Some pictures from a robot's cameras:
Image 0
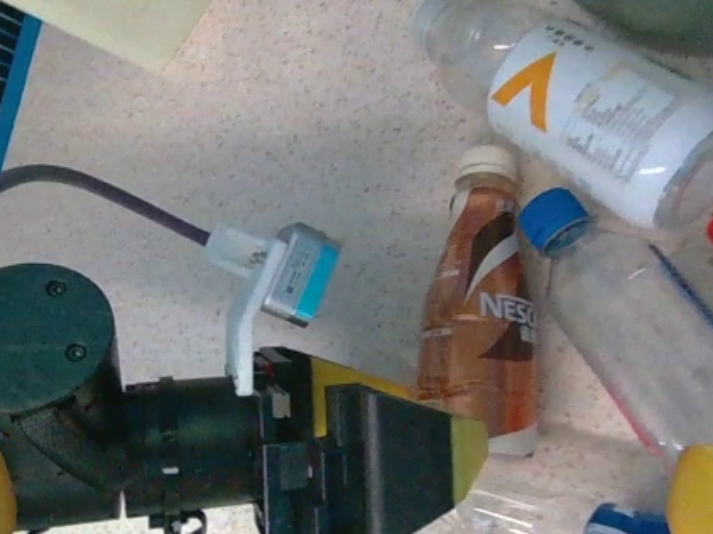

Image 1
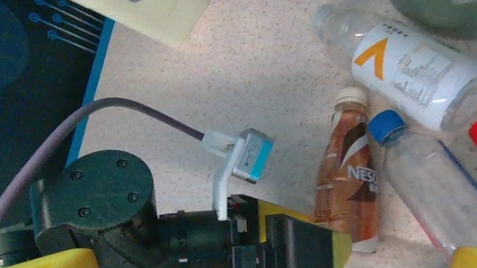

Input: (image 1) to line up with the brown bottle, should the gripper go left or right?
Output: right
